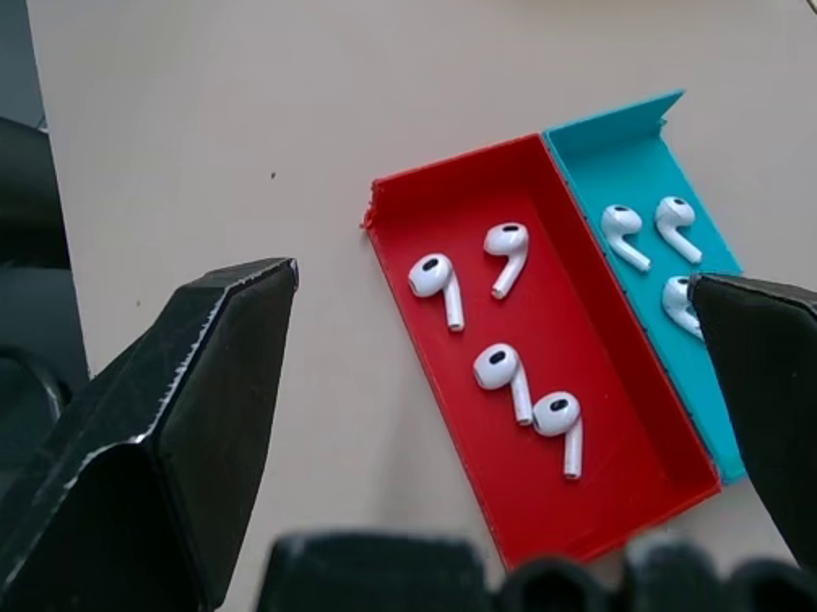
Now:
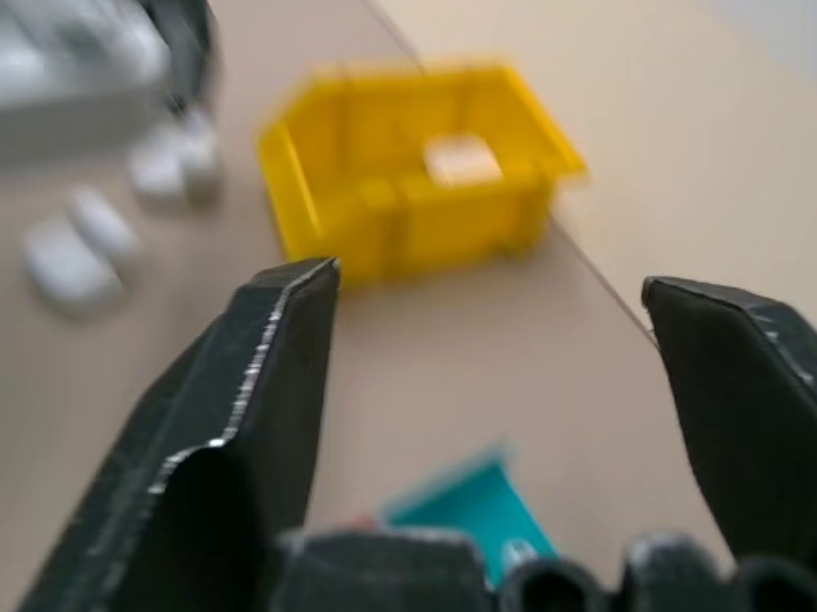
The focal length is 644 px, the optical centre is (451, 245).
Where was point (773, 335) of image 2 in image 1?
on the gripper
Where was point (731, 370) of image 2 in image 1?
on the gripper
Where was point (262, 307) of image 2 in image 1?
on the gripper
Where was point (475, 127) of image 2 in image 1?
out of view
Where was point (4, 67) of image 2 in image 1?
out of view
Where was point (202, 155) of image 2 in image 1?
out of view
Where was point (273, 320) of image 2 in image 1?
on the gripper
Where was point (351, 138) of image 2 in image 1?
out of view
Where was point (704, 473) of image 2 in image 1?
on the gripper
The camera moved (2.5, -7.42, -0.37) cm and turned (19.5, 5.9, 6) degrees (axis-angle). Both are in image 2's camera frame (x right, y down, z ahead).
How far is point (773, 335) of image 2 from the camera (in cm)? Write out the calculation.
Same point in image 1: it moves with the camera, so can't triangulate
Depth by eye ≈ 6.9 cm
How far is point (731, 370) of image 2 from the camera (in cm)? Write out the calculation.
Same point in image 1: it moves with the camera, so can't triangulate
Depth by eye ≈ 7.5 cm
